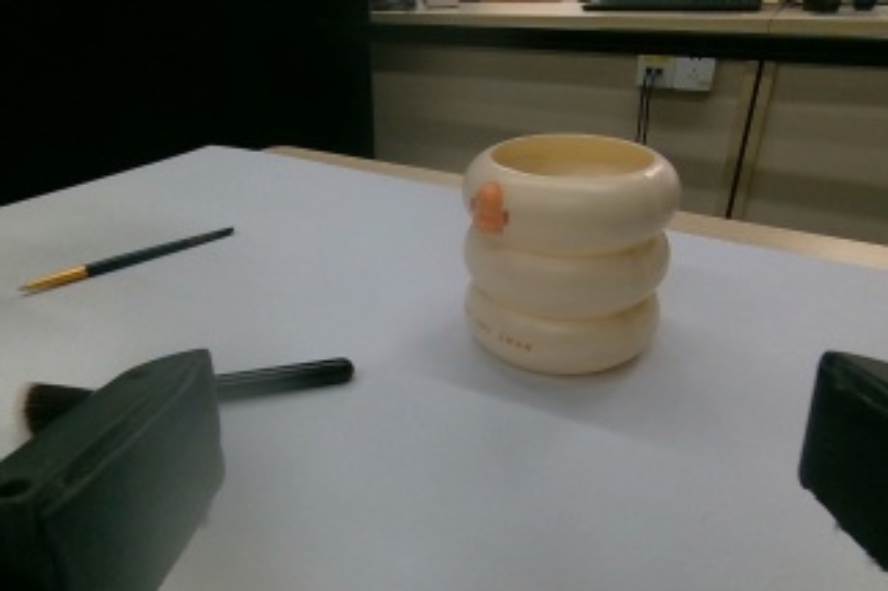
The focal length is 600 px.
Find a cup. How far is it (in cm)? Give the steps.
Position in the image: (567, 254)
Edges: (465, 254), (669, 254)
Apparent span = 669 - 465 = 204 px
True span ≈ 9.6 cm
Depth = focal length × true span / apparent span = 600 × 9.6 / 204 = 28.2 cm
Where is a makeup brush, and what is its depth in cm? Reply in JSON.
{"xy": [270, 375], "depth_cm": 28.7}
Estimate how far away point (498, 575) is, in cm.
20.1
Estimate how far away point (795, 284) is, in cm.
37.5
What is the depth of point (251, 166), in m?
0.630
